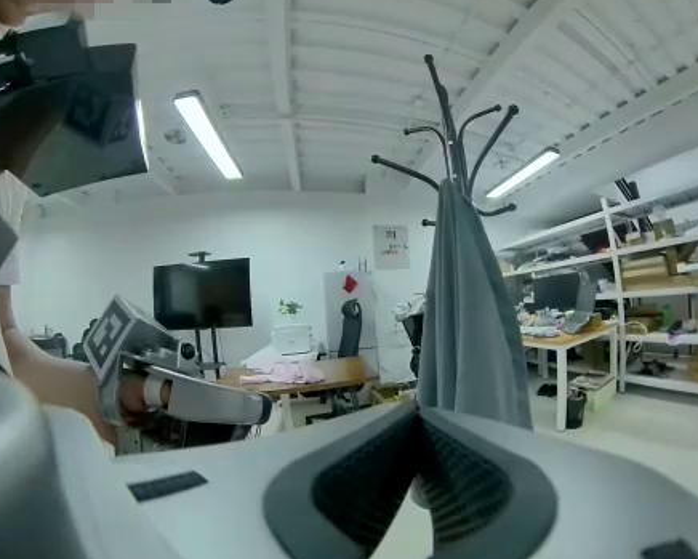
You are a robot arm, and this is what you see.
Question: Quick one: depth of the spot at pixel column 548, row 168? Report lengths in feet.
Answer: 7.9 feet

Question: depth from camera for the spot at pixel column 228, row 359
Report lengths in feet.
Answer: 9.6 feet

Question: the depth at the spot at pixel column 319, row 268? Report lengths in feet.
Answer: 10.4 feet

